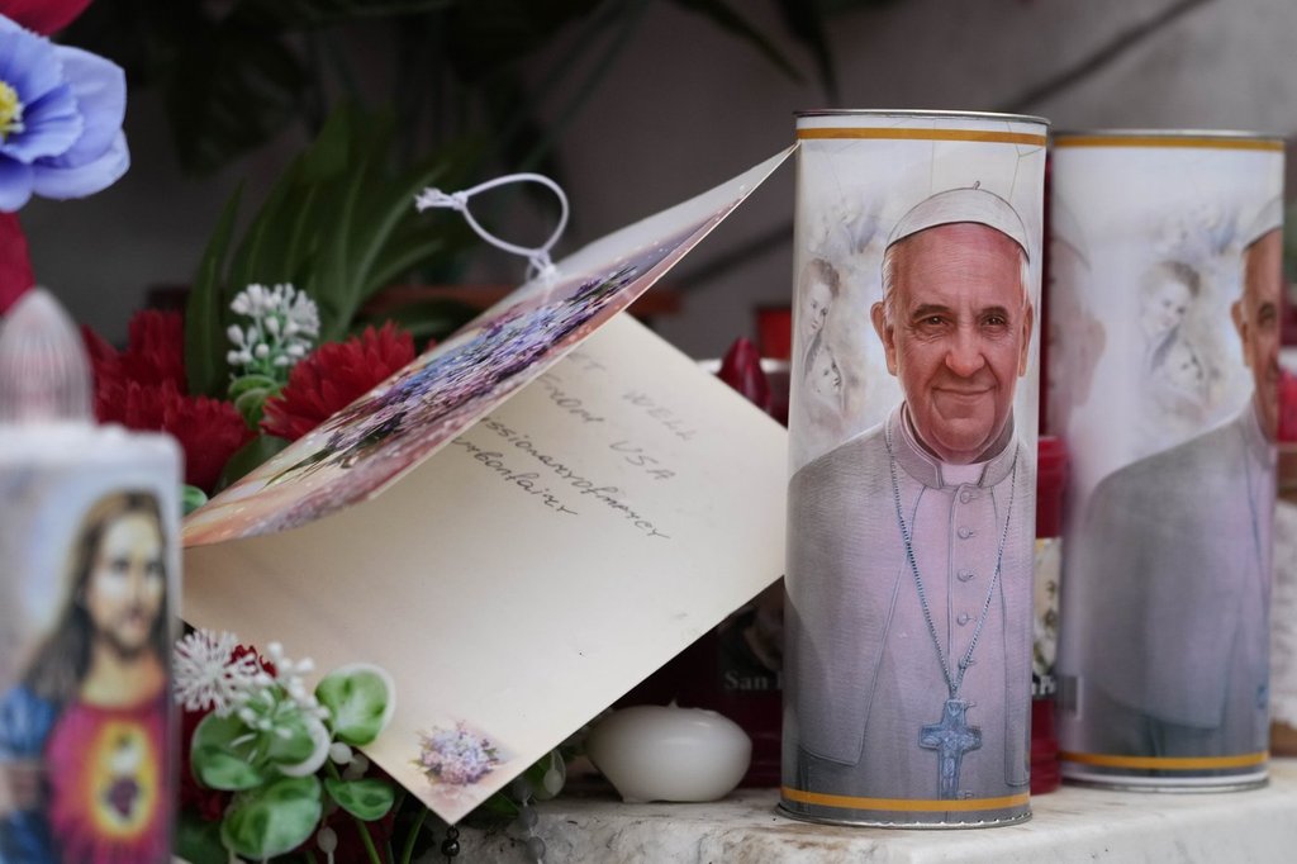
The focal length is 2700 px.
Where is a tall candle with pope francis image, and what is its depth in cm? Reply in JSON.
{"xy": [915, 470], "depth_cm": 64.3}
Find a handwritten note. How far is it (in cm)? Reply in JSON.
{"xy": [528, 554], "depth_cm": 67.8}
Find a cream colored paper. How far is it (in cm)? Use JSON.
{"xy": [465, 371], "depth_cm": 66.7}
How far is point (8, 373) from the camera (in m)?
0.497
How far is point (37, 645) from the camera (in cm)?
49.6
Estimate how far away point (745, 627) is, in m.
0.714
